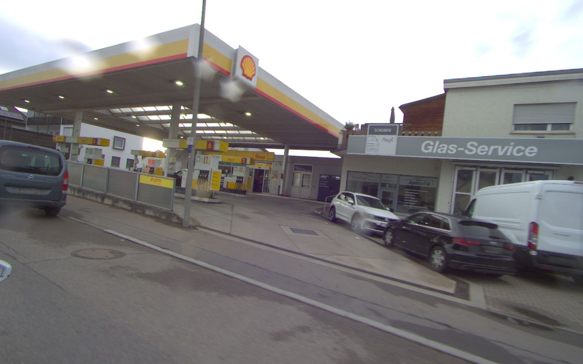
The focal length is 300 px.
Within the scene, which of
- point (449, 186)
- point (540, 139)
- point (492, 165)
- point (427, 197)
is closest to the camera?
point (540, 139)

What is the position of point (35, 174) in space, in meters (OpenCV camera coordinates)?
(-6.36, -0.37, 7.41)

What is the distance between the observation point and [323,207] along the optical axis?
20.8 m

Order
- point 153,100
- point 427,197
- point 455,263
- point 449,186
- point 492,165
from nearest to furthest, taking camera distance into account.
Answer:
point 455,263, point 492,165, point 449,186, point 153,100, point 427,197

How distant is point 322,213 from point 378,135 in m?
5.94

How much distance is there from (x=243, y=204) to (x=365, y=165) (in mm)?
7184

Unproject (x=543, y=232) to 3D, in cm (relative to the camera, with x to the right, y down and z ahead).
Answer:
(600, 98, 718)

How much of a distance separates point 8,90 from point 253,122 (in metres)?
14.5

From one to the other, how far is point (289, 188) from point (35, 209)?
20128mm

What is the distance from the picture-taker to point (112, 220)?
852 centimetres

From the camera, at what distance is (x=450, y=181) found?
14145 millimetres

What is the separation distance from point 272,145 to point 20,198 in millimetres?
22356

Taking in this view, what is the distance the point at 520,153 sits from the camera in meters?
11.9

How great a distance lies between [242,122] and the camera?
19594 millimetres

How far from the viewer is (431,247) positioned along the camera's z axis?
26.1ft

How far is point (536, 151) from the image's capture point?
11.7 meters

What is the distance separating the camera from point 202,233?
832cm

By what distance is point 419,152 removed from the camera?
13.8m

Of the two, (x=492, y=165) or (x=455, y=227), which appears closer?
(x=455, y=227)

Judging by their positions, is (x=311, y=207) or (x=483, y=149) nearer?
(x=483, y=149)

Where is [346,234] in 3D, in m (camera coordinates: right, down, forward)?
(2.10, 1.65, 11.70)

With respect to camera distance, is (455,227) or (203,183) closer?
(455,227)

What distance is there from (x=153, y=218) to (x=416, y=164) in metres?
12.7
